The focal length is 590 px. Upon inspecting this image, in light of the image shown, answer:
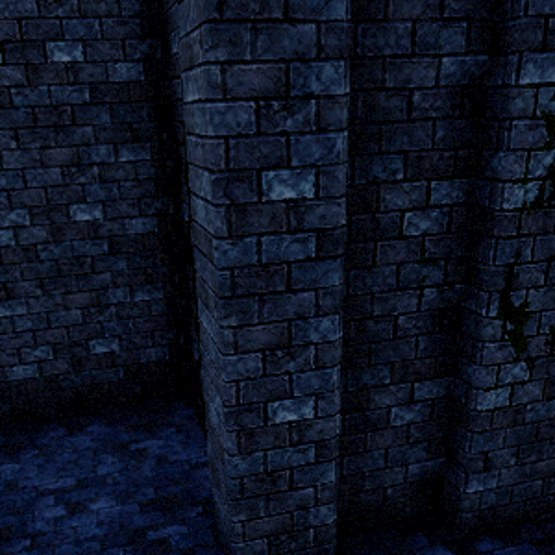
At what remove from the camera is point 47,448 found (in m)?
6.08

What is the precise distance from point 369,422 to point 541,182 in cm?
204

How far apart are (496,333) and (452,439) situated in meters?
1.01

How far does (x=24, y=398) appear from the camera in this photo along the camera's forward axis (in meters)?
6.62

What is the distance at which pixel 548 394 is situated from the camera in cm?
466

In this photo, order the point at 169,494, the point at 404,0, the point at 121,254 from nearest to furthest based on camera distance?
the point at 404,0
the point at 169,494
the point at 121,254

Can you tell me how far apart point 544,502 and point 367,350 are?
2.17 m

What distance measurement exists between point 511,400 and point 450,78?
234cm

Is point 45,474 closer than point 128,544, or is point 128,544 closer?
point 128,544

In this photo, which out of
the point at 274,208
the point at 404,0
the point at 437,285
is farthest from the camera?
the point at 437,285

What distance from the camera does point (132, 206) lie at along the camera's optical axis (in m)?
6.52

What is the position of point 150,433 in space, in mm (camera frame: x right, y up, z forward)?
(-1433, -1778, 6385)

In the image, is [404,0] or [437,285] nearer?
[404,0]

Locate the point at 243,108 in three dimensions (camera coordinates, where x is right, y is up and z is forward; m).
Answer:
(-0.20, 0.90, 3.37)

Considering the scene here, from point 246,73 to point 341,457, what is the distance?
287 centimetres

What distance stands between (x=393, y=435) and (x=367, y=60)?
8.91 feet

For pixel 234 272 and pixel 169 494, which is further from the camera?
pixel 169 494

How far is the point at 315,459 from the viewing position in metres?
4.13

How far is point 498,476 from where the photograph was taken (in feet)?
15.5

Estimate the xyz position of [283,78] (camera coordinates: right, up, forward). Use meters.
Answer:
(0.02, 1.06, 3.41)

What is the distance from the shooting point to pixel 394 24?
12.6 ft

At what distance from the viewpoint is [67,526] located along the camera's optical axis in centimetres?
486

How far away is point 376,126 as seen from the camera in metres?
3.97
